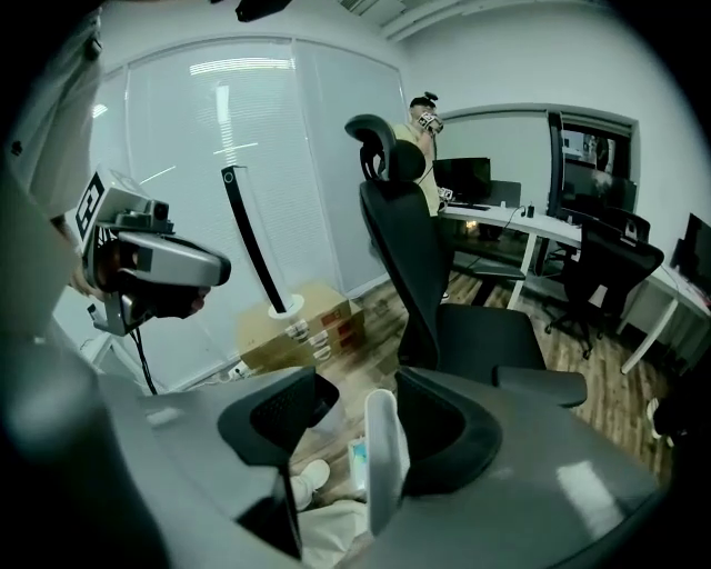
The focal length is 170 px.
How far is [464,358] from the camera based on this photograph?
51.1 centimetres

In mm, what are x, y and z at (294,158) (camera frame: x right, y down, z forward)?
(-413, -877, 951)

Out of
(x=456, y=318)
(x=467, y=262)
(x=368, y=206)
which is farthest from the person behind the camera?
(x=467, y=262)

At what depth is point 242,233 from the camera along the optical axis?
0.718 meters

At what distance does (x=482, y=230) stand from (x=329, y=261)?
207.0 cm

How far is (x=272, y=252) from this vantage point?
87.0cm

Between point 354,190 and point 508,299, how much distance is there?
1730mm

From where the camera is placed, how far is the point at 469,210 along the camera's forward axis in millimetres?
1182

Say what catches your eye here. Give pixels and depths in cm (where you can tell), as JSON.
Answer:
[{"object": "pale shoe", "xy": [302, 478]}, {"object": "black office chair", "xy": [428, 267], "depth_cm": 46.6}, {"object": "handle", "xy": [381, 456]}]

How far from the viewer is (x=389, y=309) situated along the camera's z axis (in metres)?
1.471

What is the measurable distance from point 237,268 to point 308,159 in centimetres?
90.0

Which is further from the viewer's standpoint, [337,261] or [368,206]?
[337,261]

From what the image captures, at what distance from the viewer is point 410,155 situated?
43.4 cm

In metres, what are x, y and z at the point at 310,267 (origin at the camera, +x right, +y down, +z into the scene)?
(-0.359, -0.153, 1.311)

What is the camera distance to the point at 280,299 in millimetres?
943

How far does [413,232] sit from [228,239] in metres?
1.074

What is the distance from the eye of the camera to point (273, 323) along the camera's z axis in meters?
0.920

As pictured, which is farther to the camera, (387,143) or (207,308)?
(207,308)
